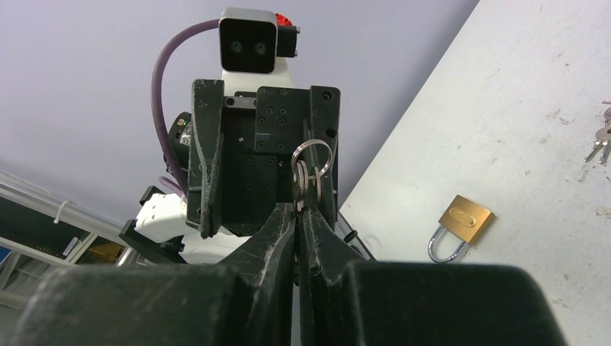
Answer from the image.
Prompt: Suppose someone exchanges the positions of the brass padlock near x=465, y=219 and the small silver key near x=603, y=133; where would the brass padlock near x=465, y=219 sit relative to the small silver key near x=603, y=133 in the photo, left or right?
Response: Right

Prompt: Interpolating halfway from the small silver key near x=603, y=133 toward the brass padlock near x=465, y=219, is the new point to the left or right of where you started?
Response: Left

